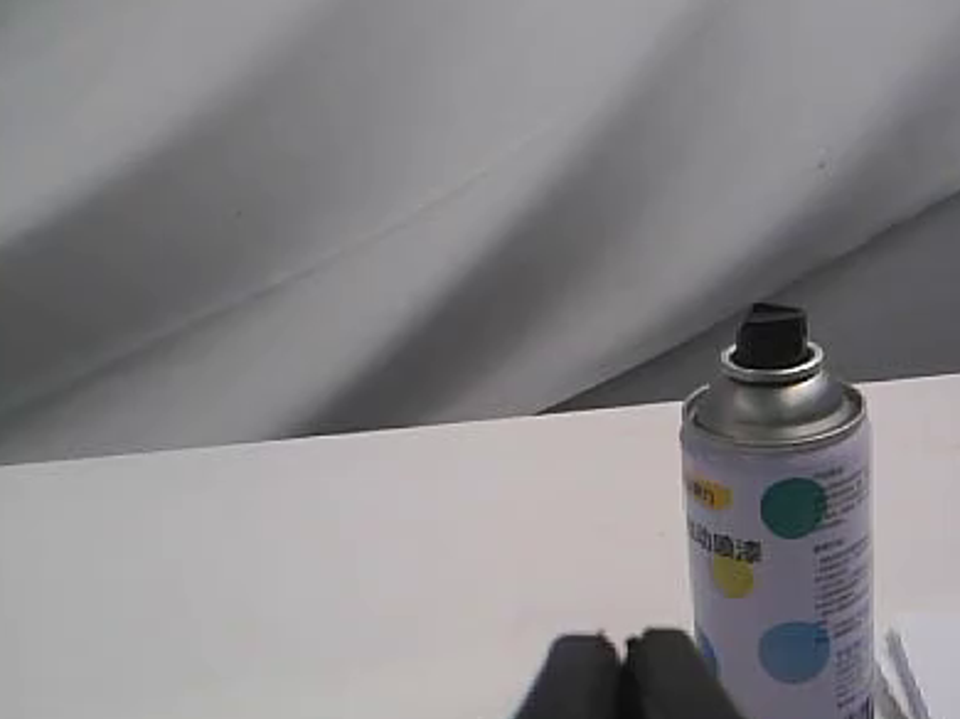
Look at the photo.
How far should the jaws open to grab the black nozzle located at (771, 338)? (Unit: centimeters) A rough figure will do. Answer: Something like 2 centimetres.
How far are the black nozzle located at (771, 338) and the spray can located at (776, 439) from each other? (Unit: centimeters) A rough figure will do. Answer: About 3 centimetres, straight-line.
